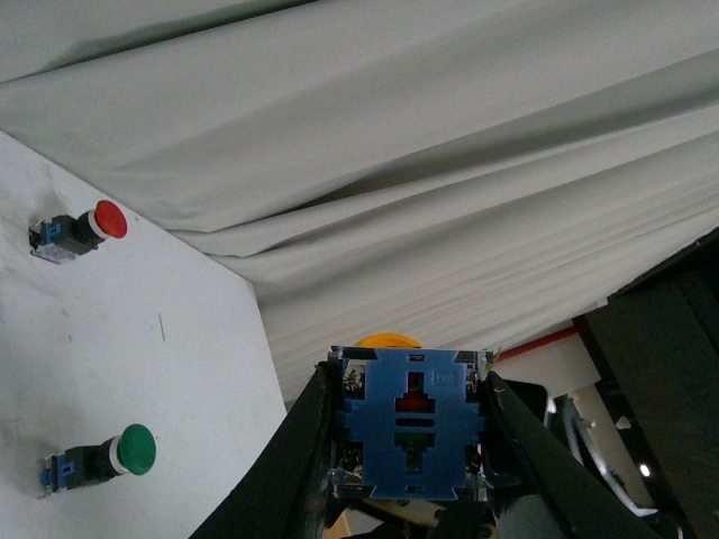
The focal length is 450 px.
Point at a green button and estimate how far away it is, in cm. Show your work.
Position in the image: (136, 448)
Edges: (137, 423), (137, 474)
Apparent size = 474 - 423 = 51 px
Real size ≈ 3.7 cm
Depth = focal length × real size / apparent size = 450 × 3.7 / 51 = 32.6 cm
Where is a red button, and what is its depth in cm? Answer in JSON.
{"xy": [110, 219], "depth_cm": 41.3}
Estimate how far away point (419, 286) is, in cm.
98.7
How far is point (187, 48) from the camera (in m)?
0.365
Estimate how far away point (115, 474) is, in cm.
33.8
